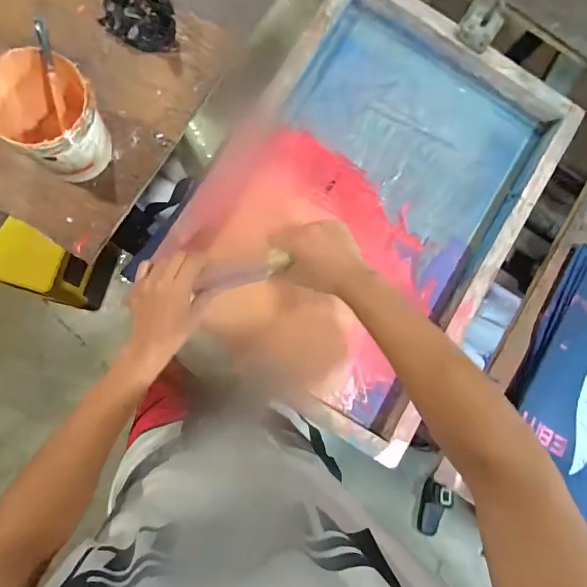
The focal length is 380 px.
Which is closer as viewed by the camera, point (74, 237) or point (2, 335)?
point (74, 237)

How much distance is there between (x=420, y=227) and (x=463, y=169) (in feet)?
0.432

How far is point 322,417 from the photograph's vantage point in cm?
55.3

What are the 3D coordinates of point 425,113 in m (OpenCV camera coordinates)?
(0.217, -0.300, 0.665)

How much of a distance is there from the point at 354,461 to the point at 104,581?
0.383m

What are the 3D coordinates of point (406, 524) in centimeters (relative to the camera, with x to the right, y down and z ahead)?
(15.1, 31.3, 51.5)

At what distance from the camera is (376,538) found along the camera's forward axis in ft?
1.112

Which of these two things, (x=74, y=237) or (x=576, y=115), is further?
(x=576, y=115)

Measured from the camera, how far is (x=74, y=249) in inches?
21.03

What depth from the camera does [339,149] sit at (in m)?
0.634

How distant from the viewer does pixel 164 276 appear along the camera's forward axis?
1.409ft

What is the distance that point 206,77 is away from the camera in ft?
2.035

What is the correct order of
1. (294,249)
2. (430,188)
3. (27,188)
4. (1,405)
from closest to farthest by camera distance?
(294,249)
(27,188)
(430,188)
(1,405)

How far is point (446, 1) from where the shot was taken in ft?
2.394

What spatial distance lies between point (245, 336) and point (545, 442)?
50.9 centimetres

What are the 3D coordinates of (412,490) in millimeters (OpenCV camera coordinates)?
(164, 274, 531)

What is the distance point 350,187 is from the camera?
2.047 feet

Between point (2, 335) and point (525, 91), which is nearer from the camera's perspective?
point (525, 91)

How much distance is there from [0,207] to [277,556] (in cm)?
60.2

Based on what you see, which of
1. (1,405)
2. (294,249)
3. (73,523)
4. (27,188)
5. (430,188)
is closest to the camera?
(73,523)

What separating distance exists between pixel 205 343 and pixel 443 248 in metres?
0.414

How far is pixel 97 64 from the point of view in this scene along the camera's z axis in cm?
57.6

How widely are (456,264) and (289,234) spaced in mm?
319
